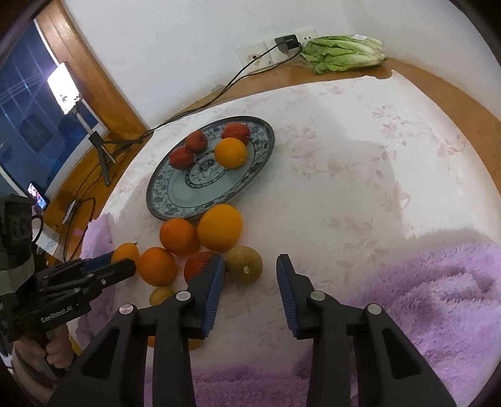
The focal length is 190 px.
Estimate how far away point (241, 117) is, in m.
0.25
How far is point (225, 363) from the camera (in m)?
0.11
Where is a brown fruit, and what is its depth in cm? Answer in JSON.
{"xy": [243, 262], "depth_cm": 12.3}
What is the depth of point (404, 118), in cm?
16.1
